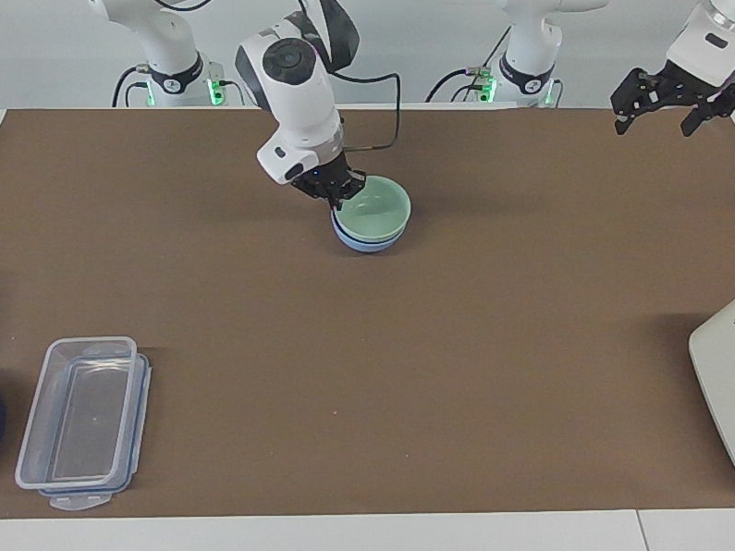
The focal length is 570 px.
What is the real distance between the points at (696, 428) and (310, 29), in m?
0.83
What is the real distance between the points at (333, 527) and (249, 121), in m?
0.80
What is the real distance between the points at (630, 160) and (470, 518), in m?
0.78
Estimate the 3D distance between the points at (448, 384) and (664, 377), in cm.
34.6
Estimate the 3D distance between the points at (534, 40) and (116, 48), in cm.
132.4
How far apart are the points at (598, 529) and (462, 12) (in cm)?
146.5
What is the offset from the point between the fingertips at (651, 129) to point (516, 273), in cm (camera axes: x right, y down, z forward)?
-11.2, 21.8, 24.7
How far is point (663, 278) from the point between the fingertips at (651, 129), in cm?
36.8
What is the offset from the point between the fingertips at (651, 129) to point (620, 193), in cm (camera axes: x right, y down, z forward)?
12.7, 7.1, 35.7
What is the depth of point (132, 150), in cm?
116.7
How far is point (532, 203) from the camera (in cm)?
110.4
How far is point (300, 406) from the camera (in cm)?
87.2
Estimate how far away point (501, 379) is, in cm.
90.2
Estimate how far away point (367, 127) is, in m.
1.22
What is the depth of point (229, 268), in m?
1.01
